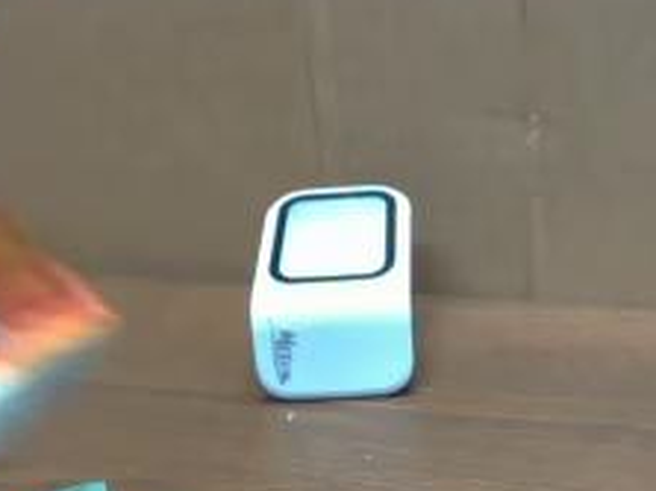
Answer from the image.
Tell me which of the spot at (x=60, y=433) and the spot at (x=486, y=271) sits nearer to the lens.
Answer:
The closer one is the spot at (x=60, y=433).
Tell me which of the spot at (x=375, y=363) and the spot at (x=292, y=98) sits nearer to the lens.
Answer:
The closer one is the spot at (x=375, y=363).
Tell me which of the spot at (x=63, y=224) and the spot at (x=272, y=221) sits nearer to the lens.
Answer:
The closer one is the spot at (x=272, y=221).
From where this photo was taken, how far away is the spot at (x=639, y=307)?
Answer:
Depth: 610 millimetres.
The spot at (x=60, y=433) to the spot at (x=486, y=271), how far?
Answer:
295 millimetres
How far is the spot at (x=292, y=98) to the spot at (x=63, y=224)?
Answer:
The distance is about 244 millimetres.
